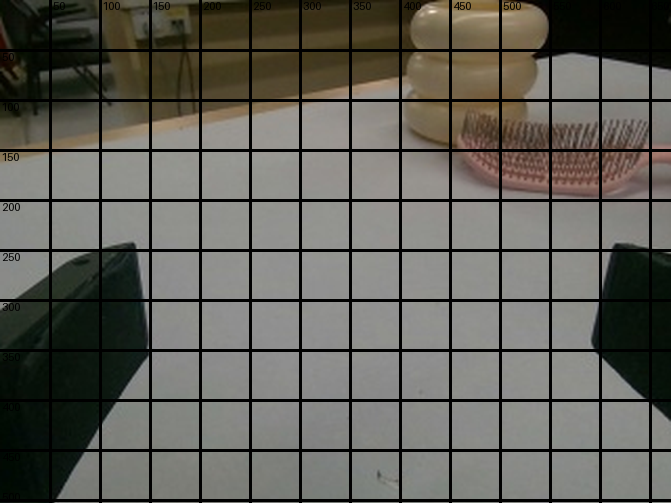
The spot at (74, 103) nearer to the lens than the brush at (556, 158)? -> No.
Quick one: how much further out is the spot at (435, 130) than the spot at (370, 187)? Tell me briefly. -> By about 5 centimetres.
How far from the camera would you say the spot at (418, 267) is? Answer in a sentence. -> It's about 24 centimetres away.
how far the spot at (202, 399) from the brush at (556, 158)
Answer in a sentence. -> I get 28 centimetres.
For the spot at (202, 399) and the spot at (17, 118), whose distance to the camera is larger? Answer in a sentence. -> I'd go with the spot at (17, 118).
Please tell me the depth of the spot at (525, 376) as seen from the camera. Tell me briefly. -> Approximately 18 centimetres.
